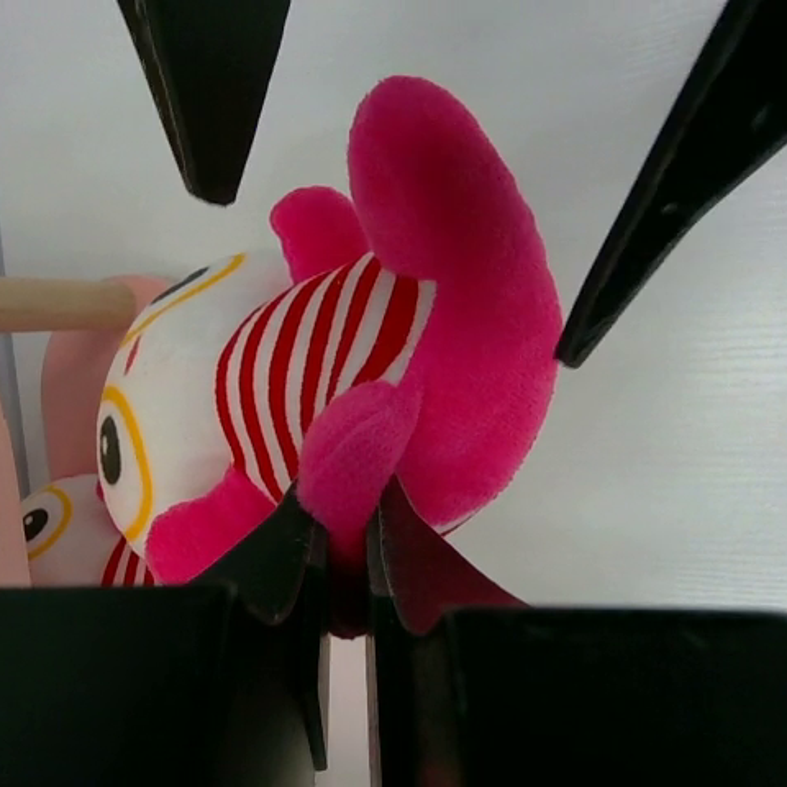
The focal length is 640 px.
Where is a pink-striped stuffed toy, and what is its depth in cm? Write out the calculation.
Pixel: (338, 364)
Endpoints: (151, 565), (525, 205)
Span in pixels = √((525 - 151)² + (565 - 205)²) = 519 px
True span ≈ 13.0 cm
Depth = focal length × true span / span in pixels = 640 × 13.0 / 519 = 16.0 cm
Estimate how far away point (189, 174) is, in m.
0.13
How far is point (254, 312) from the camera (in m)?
0.19
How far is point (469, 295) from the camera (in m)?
0.14
